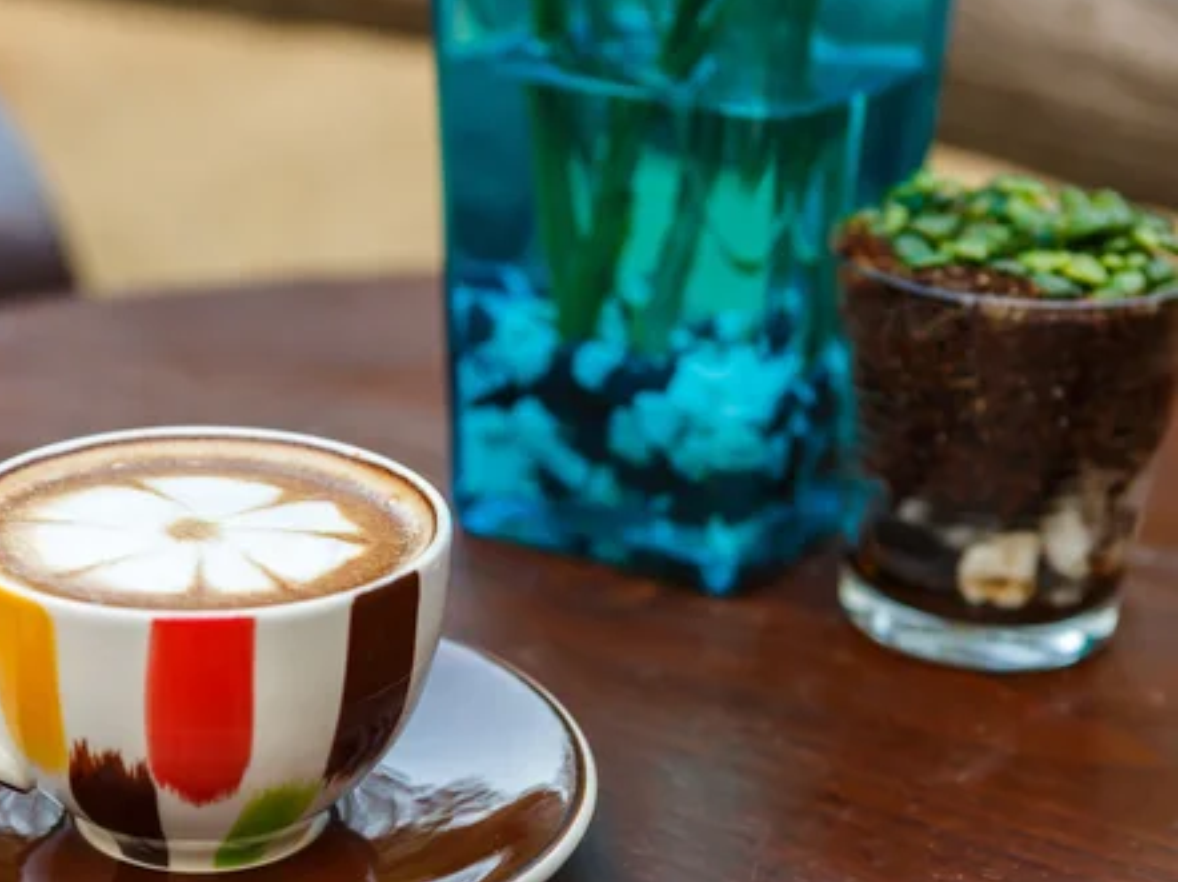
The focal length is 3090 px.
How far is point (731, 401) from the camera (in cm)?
72.2
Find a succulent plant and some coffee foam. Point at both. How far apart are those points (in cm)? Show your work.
Succulent plant: at (1027, 235), depth ~ 68.1 cm
Coffee foam: at (198, 523), depth ~ 59.3 cm
Offset in the image plane ~ 18.8 cm
Depth offset = 68.1 - 59.3 = 8.8 cm
Total distance = sqrt(offset in the image plane**2 + depth offset**2) = sqrt(18.8**2 + 8.8**2) = 20.8 cm
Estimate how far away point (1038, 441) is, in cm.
67.5
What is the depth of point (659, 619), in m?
0.722
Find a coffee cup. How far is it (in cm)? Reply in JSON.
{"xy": [169, 635], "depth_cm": 54.6}
